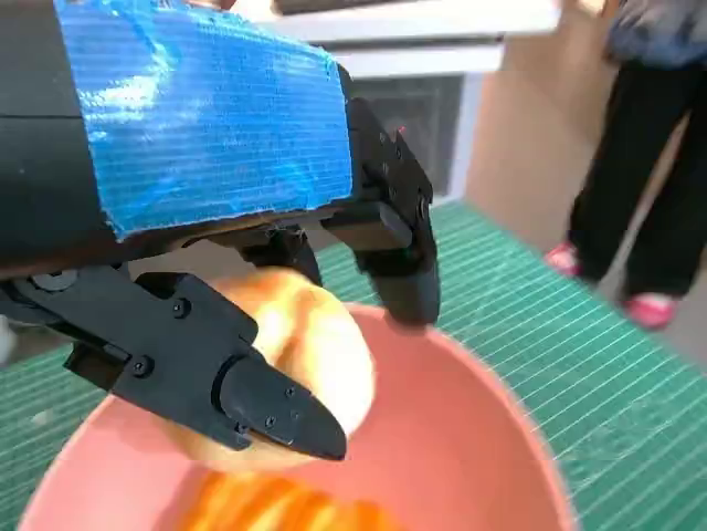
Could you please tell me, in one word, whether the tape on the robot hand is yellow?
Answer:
No.
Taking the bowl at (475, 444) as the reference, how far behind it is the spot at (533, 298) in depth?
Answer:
around 156 mm
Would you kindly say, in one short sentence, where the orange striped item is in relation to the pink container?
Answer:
The orange striped item is in the pink container.
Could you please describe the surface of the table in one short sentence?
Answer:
The table surface is green with a pattern of thin, pale lines.
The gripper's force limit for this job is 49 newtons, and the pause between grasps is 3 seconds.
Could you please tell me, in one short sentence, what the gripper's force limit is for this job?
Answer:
The gripper's force limit for this job is 49 newtons.
